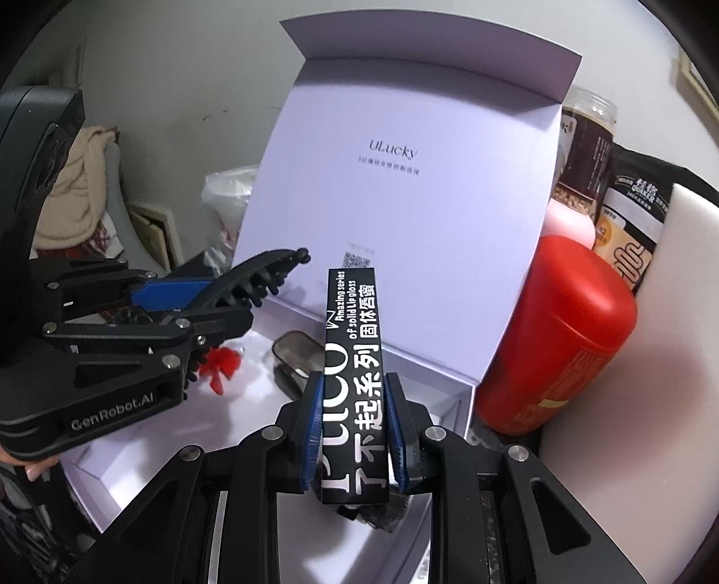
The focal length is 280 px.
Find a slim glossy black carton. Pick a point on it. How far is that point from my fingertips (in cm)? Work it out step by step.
Where the fingertips would meet: at (356, 383), depth ≈ 12.9 cm
Slim glossy black carton: at (354, 382), depth ≈ 11.2 cm
Ahead = object depth - fingertip depth = 11.2 - 12.9 = -1.7 cm
Right of the fingertips ≈ -0.1 cm
Down from the fingertips ≈ -0.5 cm
Straight-line distance = √(ahead² + right² + down²) = √((-1.7)² + (-0.1)² + (-0.5)²) = 1.8 cm
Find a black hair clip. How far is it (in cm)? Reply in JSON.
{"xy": [261, 274], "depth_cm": 15.4}
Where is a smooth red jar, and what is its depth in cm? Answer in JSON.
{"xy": [565, 333], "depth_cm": 12.9}
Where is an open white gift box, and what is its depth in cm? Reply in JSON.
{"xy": [449, 394], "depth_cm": 19.1}
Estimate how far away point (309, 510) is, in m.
0.151
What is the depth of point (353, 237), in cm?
18.9
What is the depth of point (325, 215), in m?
0.194
